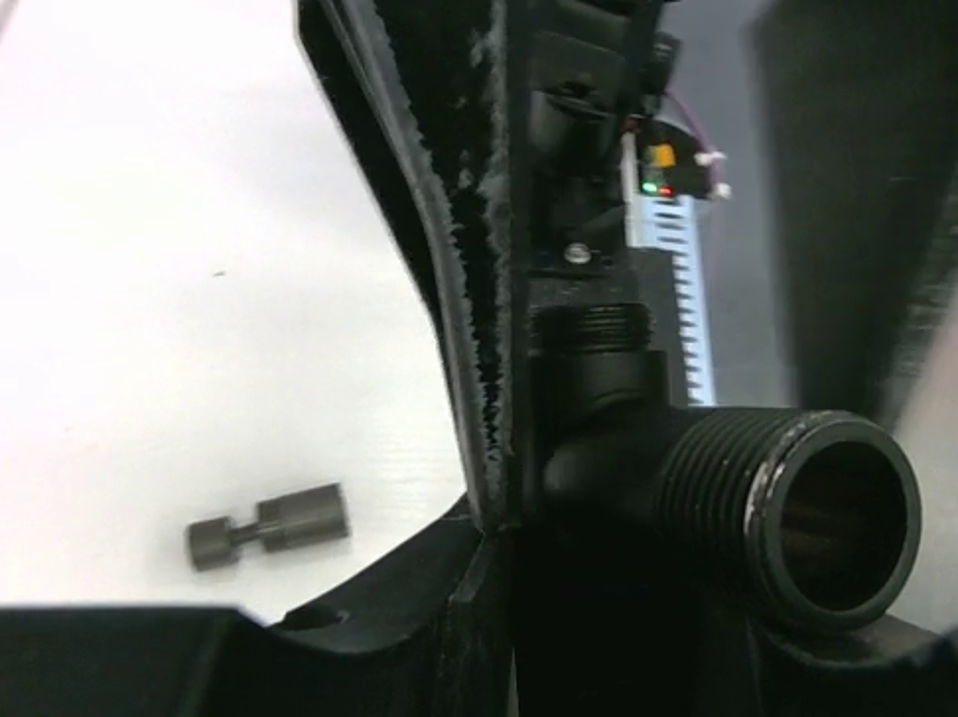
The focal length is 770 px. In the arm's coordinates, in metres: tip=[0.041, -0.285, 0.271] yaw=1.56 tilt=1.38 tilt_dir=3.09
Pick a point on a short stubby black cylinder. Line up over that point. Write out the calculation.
Short stubby black cylinder: at (767, 536)
Where the gripper would land: (600, 478)
Error right in the image: about 0.001 m
Error up in the image: about -0.035 m
Image right, in the arm's axes = (cos(yaw), sin(yaw)) = (cos(1.56), sin(1.56)) = (0.011, 1.000)
Image up, in the arm's axes = (-sin(yaw), cos(yaw)) = (-1.000, 0.011)
Move = error right * image right + error up * image up = 0.001 * (0.011, 1.000) + (-0.035) * (-1.000, 0.011) = (0.035, 0.001) m
Target = tip + move = (0.041, -0.285) + (0.035, 0.001) = (0.076, -0.284) m
Length of the move = sqrt(0.035^2 + 0.001^2) = 0.035 m
Already lined up (within 0.02 m)? 0.035 >= 0.02, so no
